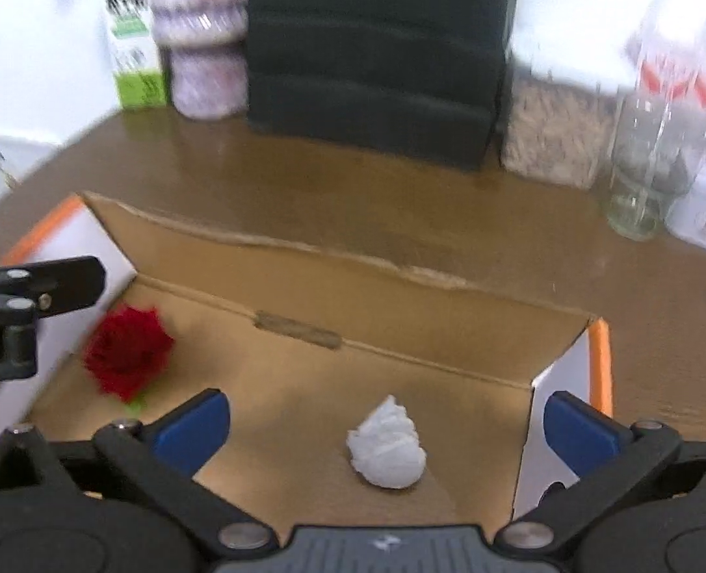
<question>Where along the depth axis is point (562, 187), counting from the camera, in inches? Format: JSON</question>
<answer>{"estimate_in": 16.8}</answer>
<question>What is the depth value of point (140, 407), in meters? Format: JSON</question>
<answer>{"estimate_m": 0.260}</answer>
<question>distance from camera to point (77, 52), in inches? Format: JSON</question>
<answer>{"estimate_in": 25.7}</answer>
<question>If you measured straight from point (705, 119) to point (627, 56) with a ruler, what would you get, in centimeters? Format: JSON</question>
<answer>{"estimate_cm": 10.0}</answer>
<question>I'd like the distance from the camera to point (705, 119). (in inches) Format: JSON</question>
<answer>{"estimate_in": 13.8}</answer>
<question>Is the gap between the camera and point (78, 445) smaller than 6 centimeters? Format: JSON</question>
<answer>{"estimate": false}</answer>
